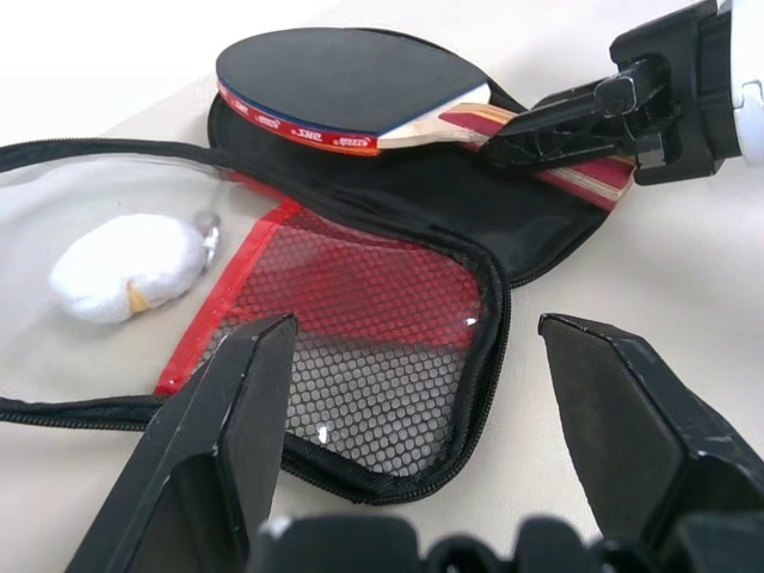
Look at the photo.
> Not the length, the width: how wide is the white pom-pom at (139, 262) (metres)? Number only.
0.042
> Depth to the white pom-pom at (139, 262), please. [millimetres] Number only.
197
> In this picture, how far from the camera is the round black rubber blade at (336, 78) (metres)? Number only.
0.265
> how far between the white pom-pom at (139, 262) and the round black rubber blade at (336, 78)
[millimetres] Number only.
148
